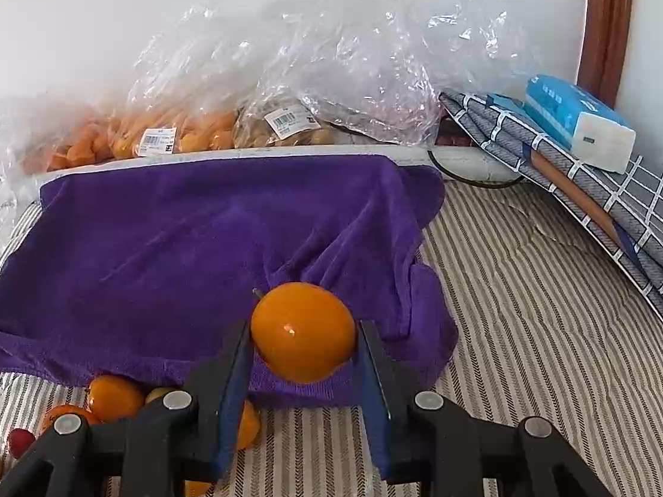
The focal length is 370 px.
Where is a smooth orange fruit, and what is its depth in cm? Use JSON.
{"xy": [303, 331], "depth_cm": 10.2}
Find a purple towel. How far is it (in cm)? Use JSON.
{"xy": [133, 272], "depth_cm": 27.4}
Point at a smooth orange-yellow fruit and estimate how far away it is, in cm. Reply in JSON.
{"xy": [114, 399], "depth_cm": 17.4}
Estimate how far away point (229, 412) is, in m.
0.077
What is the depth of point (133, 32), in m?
0.397
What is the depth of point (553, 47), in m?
0.412
